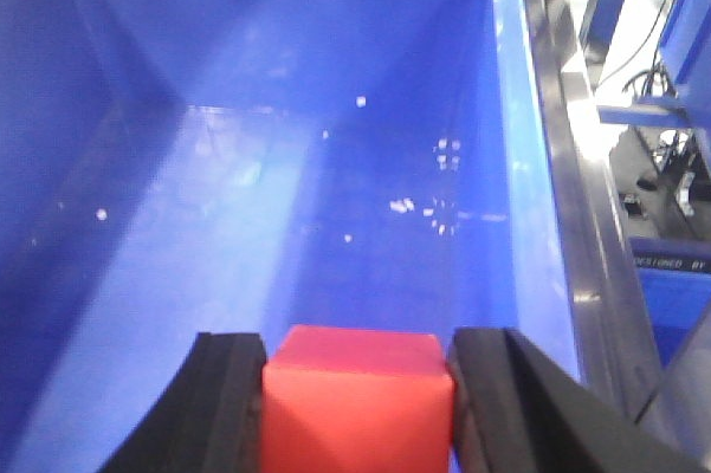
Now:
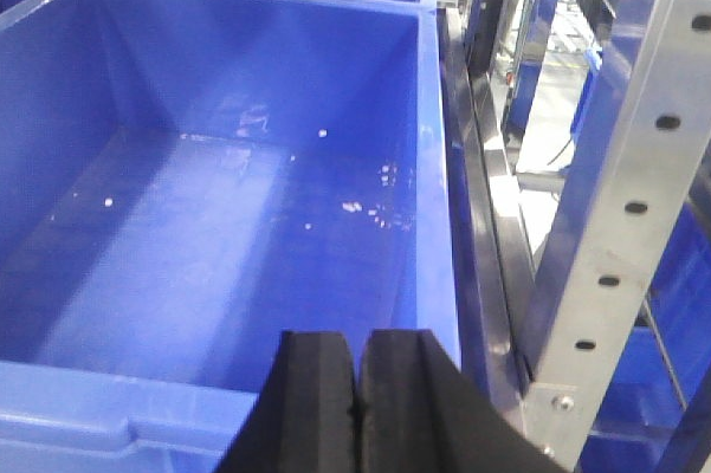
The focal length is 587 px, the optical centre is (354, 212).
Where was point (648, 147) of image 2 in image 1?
out of view
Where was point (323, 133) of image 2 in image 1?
[362, 101]
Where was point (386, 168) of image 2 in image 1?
[443, 143]
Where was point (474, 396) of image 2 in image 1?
on the gripper
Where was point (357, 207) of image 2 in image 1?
[409, 205]
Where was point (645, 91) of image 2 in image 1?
out of view
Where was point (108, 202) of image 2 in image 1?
[101, 215]
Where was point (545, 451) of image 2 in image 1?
out of view
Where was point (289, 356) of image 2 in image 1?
on the gripper
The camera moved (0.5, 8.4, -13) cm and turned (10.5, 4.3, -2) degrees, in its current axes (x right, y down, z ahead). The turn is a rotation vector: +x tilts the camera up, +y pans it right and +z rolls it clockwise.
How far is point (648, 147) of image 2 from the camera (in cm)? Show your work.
In image 1: out of view, so can't triangulate
Estimated depth: about 30.5 cm
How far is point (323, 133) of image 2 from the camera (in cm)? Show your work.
In image 1: (362, 101)
Lens distortion: small
With the camera's turn undone = (362, 101) rotated by (-10.5, -4.3, 2) degrees = (320, 209)
Shift in y = 209 - 133 = 76 px
Pixels from centre = 209 - 212 = -3 px
Depth = (focal length * move down - pixels from centre * move ahead) / shift = (587 * 8.4 - (-3) * (-13)) / 76 = (4930.8 - 39) / 76 = 4891.8 / 76 = 64.4 cm
